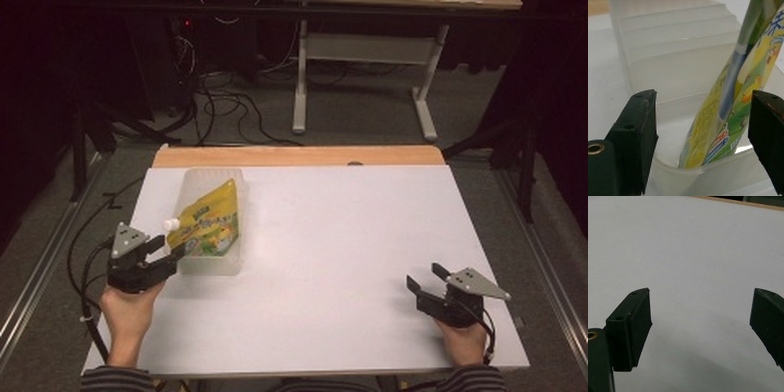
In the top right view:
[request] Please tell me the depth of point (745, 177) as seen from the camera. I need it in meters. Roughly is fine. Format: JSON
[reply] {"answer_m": 0.17}
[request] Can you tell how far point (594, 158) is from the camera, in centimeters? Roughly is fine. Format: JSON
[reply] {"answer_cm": 6}
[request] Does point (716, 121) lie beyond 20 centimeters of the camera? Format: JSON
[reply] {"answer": false}
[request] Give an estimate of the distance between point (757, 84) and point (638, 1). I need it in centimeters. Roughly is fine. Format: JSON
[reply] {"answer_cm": 18}
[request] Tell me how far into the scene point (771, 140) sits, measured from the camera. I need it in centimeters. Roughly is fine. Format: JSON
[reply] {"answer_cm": 9}
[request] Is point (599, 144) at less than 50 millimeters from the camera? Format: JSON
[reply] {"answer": false}
